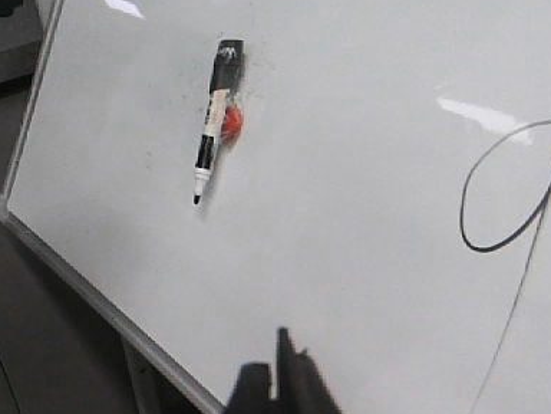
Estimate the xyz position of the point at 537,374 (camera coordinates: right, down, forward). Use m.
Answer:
(0.150, 0.096, 0.407)

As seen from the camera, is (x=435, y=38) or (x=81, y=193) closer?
(x=435, y=38)

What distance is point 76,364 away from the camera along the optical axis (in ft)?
3.875

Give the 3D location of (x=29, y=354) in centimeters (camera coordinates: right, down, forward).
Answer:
(-39.0, 23.3, 111.6)

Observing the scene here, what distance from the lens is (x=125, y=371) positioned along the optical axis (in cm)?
125.3

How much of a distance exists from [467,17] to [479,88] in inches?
1.90

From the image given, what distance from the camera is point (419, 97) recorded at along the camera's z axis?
18.97 inches

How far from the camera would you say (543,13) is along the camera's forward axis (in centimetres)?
42.6

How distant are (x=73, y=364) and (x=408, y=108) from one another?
34.49 inches

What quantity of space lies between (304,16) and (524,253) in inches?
10.19

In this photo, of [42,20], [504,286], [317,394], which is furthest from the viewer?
[42,20]

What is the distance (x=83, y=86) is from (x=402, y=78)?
429 mm

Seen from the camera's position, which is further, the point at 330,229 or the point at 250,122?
the point at 250,122

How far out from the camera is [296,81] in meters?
0.563

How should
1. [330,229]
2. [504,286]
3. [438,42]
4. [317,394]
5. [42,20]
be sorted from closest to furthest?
1. [317,394]
2. [504,286]
3. [438,42]
4. [330,229]
5. [42,20]

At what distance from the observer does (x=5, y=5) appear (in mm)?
412

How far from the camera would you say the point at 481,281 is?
438mm

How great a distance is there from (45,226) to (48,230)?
1.0 cm

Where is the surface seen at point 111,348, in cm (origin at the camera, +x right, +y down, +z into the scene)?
(-28.3, 24.3, 121.2)

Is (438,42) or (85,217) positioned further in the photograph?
(85,217)

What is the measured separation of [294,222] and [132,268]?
0.727ft

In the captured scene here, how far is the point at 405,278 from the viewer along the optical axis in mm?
478

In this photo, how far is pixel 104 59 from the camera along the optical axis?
2.521 feet
